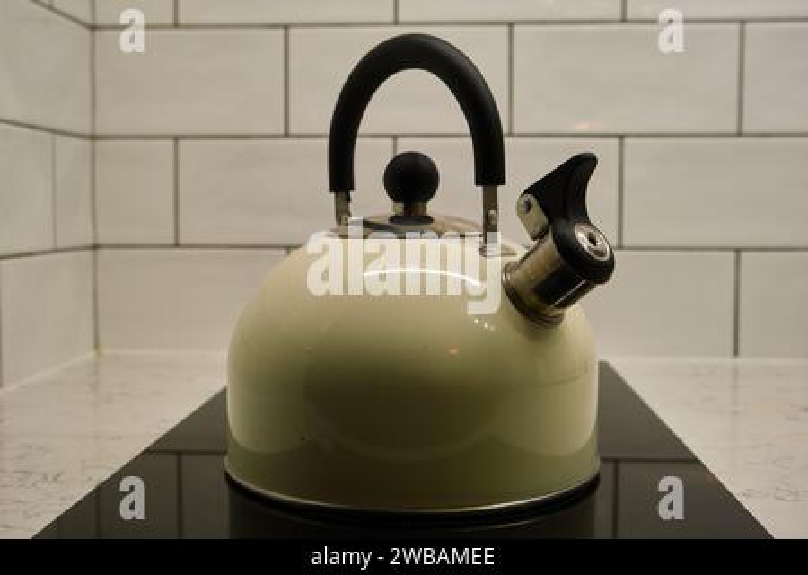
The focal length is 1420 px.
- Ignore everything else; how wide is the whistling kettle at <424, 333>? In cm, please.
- 20.8 centimeters, roughly.
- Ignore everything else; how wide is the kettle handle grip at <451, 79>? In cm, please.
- 8.4 centimeters, roughly.
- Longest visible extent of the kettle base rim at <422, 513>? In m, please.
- 0.179 meters.
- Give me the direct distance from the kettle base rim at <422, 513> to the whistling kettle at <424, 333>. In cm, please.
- About 8.5 centimeters, straight-line.
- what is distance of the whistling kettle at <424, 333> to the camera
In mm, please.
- Around 673 millimeters.
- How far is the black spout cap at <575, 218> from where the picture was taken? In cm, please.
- Roughly 68.2 centimeters from the viewpoint.
